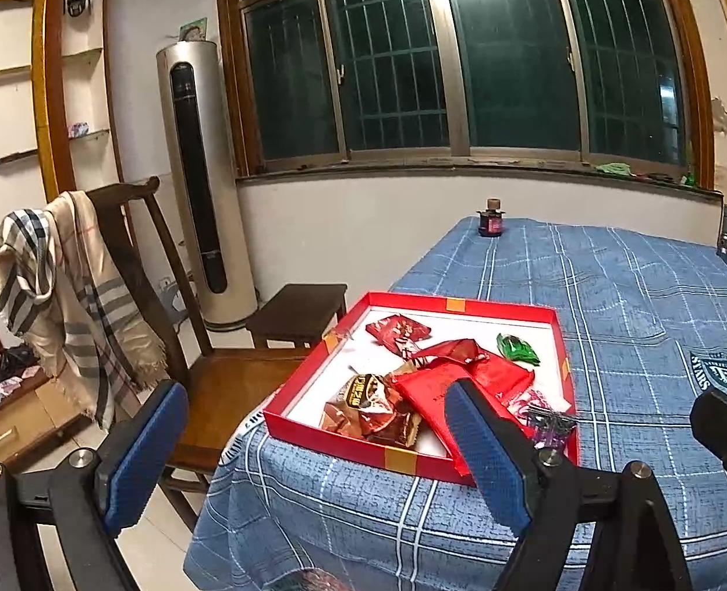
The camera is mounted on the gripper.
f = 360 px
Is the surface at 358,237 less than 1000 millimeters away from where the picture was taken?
no
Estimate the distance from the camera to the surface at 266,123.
1964 millimeters
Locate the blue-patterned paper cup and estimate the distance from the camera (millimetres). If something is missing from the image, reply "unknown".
unknown
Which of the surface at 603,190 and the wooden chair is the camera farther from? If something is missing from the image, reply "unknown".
the surface at 603,190
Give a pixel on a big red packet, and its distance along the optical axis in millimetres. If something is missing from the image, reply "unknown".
429,394, 268 millimeters
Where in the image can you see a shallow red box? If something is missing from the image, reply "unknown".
380,452
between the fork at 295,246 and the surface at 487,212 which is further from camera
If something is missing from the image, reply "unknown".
unknown
